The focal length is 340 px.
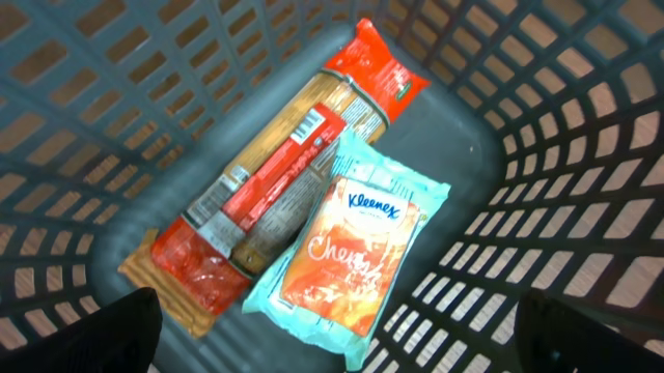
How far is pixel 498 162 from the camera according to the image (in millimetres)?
324

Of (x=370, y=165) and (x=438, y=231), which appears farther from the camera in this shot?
(x=438, y=231)

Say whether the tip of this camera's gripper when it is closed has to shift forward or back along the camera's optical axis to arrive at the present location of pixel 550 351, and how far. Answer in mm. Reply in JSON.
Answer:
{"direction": "back", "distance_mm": 21}

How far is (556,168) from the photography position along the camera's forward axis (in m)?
0.253

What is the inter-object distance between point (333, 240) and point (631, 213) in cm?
14.8

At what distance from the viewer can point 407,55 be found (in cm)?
33.4

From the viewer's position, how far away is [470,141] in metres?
0.337

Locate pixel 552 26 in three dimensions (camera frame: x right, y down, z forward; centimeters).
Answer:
(14.7, -10.8, 22.3)

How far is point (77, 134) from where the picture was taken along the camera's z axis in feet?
0.667

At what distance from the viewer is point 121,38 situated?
0.596 feet

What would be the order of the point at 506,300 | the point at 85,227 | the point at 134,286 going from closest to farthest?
1. the point at 506,300
2. the point at 85,227
3. the point at 134,286

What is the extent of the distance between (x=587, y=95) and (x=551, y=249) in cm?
12.0

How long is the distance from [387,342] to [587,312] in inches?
5.94

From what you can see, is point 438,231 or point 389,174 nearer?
point 389,174

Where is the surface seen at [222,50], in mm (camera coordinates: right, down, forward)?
(-81, -101, 247)

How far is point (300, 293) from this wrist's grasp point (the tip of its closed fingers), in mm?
87

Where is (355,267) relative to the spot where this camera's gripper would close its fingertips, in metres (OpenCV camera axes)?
(0.013, 0.009, 0.083)

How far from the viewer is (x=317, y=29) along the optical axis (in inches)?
12.58

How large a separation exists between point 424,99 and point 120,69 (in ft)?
0.859

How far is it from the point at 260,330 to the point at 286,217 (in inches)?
4.16

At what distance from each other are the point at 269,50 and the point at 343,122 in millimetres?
89

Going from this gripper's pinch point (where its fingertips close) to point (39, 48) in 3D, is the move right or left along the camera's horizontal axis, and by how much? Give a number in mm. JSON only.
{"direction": "left", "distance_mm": 135}

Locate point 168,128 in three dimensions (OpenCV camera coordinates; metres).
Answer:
(-0.128, -0.046, 0.262)

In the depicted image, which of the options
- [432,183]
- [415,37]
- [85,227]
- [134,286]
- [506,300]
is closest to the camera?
[506,300]

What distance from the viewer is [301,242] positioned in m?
0.189

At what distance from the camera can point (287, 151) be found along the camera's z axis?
0.926 feet

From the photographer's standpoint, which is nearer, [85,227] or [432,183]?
[432,183]
